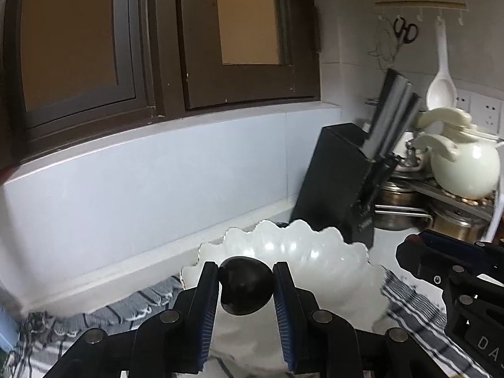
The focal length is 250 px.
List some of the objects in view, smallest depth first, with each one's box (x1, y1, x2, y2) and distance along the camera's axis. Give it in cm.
1. kitchen knife: [368, 68, 398, 137]; 24.9 cm
2. kitchen knife: [382, 92, 422, 156]; 29.3 cm
3. kitchen knife: [361, 69, 408, 160]; 29.9 cm
4. kitchen knife: [377, 83, 413, 158]; 32.2 cm
5. kitchen knife: [360, 155, 401, 207]; 32.5 cm
6. white ladle: [426, 17, 457, 110]; 36.5 cm
7. white scalloped bowl: [181, 220, 388, 374]; 36.8 cm
8. black scissors: [393, 15, 418, 56]; 37.8 cm
9. black knife block: [290, 123, 374, 248]; 38.3 cm
10. stainless steel pot: [374, 182, 433, 231]; 45.8 cm

